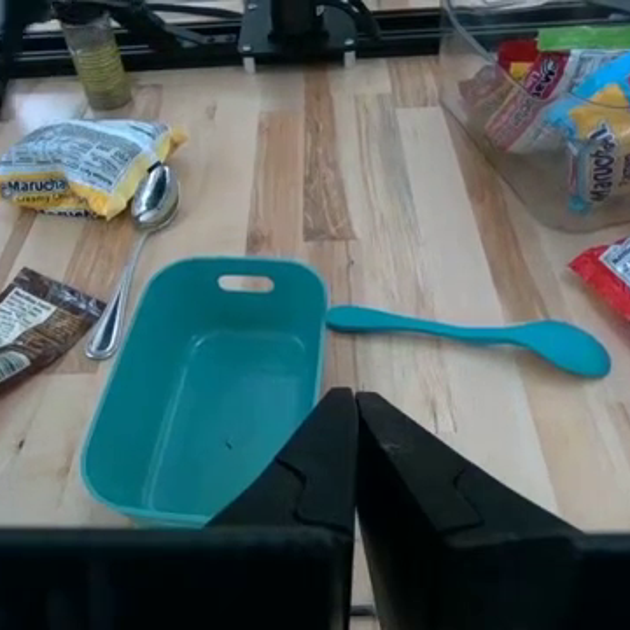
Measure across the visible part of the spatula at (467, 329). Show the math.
Physical size ≈ 16.8 cm
Edges: (339, 306), (609, 356)
Size in pixels = √((609 − 339)² + (356 − 306)²) = 275 px
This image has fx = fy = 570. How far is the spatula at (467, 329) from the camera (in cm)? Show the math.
Distance = focal length × physical size / size in pixels = 570 × 16.8 / 275 = 34.8 cm
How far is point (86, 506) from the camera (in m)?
0.304
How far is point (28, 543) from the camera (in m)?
0.034
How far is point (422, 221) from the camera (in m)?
0.438
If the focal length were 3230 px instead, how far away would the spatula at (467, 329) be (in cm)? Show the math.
Distance = focal length × physical size / size in pixels = 3230 × 16.8 / 275 = 197.3 cm
